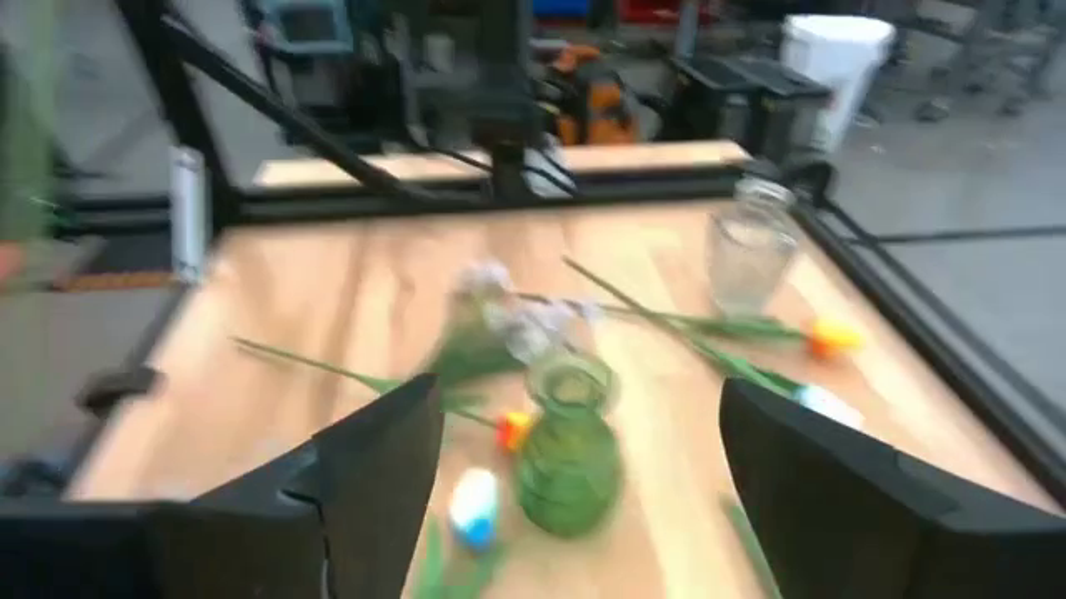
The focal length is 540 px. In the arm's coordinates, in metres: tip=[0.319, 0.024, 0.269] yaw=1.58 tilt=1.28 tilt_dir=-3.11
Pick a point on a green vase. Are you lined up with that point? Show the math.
Green vase: pixel (567, 448)
Where the gripper would land if it went straight down: below the picture
Error right in the picture ≈ -0.003 m
Error up in the picture ≈ 0.126 m
Picture right, in the arm's axes = (cos(yaw), sin(yaw)) = (cos(1.58), sin(1.58)) = (-0.009, 1.000)
Picture up, in the arm's axes = (-sin(yaw), cos(yaw)) = (-1.000, -0.009)
Move = error right × picture right + error up × picture up = -0.003 × (-0.009, 1.000) + 0.126 × (-1.000, -0.009) = (-0.126, -0.004) m
New position = tip + move = (0.319, 0.024) + (-0.126, -0.004) = (0.193, 0.020) m
Length of the move = √((-0.126)² + (-0.004)²) = 0.126 m
Lined up (within 0.02 m)? 0.126 ≥ 0.02, so no
